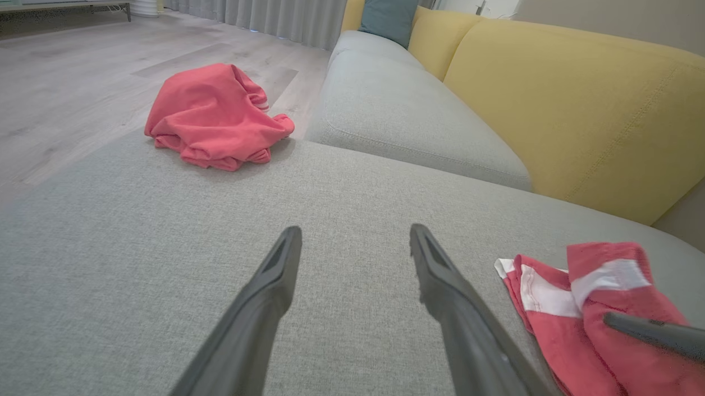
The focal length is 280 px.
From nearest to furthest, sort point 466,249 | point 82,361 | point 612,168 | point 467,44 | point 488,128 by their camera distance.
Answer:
1. point 82,361
2. point 466,249
3. point 612,168
4. point 488,128
5. point 467,44

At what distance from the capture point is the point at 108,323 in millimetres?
156

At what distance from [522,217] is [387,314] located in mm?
270

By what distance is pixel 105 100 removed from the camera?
3.698ft

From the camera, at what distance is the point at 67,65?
1.301m

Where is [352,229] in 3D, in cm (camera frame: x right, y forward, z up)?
(0.0, 26.6, -3.0)

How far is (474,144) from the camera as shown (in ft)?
2.191

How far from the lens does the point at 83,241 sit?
196mm

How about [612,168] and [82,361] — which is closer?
[82,361]

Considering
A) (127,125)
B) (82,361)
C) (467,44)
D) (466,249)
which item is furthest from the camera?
(467,44)

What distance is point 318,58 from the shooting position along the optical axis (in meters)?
2.830

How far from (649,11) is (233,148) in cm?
128.7

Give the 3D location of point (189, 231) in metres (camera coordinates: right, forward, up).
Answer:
(-0.134, 0.223, -0.027)

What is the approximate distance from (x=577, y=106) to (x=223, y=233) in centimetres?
80.5

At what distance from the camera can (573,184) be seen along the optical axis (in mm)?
624

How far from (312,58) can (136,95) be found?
187.7 centimetres

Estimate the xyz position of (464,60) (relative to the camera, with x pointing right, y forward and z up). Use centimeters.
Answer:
(53.3, 131.6, 65.4)

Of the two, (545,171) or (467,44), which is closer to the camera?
(545,171)

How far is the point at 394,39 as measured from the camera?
242.7 cm

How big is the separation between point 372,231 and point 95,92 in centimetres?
151.8

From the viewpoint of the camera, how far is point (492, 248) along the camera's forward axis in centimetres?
29.1

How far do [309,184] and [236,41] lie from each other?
9.424 ft

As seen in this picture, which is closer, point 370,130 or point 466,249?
point 466,249
